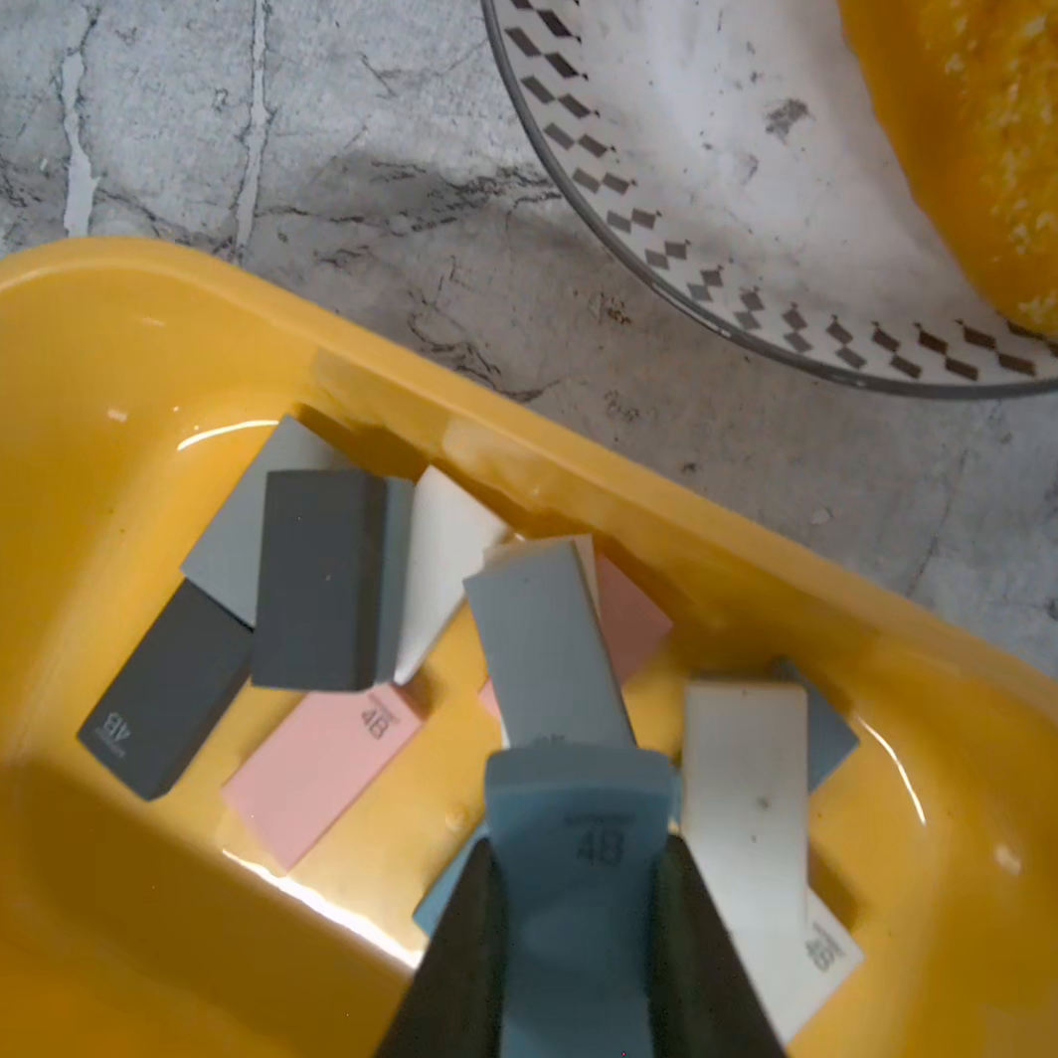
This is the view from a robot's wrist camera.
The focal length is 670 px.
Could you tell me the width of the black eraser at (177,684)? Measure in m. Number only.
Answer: 0.026
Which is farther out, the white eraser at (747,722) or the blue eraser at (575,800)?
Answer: white eraser
